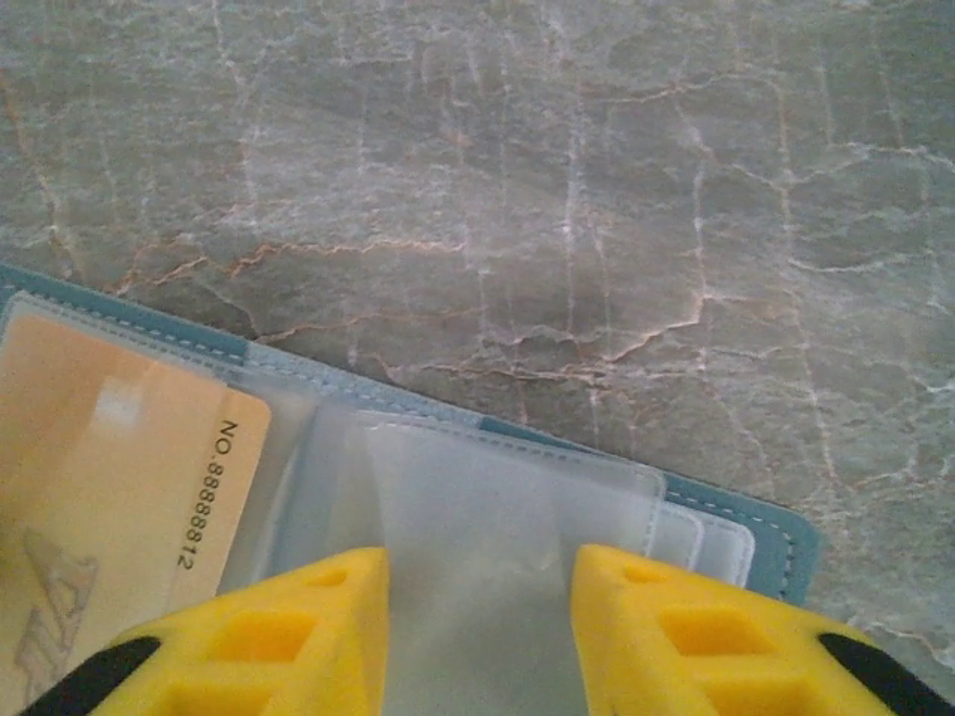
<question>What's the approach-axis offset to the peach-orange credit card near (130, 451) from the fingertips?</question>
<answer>Approximately 1.1 cm.</answer>
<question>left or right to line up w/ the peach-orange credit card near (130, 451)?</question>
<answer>I'm going with left.</answer>
